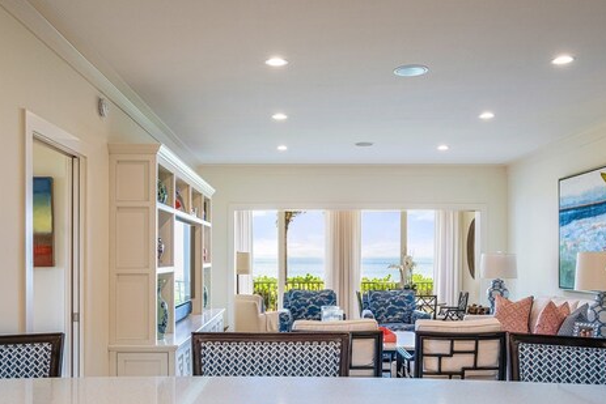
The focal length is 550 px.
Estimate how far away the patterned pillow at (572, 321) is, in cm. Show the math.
Edges: (588, 304), (560, 335)
Real span ≈ 37.3 cm
Apparent span = sqrt((588 - 560)^2 + (335 - 304)^2) = 42 px
Distance = focal length * real span / apparent span = 550 * 37.3 / 42 = 488.5 cm
